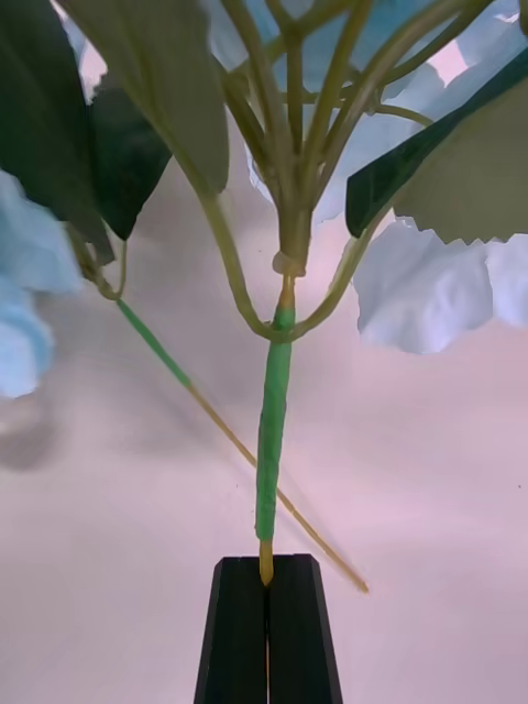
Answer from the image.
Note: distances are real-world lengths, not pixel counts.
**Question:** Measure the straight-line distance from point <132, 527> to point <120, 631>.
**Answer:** About 6.1 cm

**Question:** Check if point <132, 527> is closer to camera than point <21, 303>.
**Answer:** No

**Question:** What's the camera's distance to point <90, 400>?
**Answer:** About 21.5 cm

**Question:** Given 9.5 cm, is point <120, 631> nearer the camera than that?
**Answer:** No

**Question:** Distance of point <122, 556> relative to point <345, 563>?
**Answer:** About 11.4 cm

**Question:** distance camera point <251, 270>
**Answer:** About 20.0 cm

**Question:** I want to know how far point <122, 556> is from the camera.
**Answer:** About 22.3 cm

